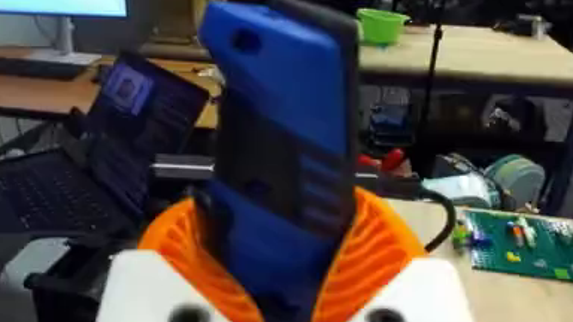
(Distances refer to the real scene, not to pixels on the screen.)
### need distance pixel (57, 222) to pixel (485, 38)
Close to 2.26m.

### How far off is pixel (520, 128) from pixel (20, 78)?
About 2.09m apart.

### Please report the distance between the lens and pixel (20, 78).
Maybe 1.67m.

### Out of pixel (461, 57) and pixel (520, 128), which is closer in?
Pixel (461, 57) is nearer the lens.

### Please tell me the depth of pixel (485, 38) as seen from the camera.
The depth is 2.54m.

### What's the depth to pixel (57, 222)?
About 0.78m.

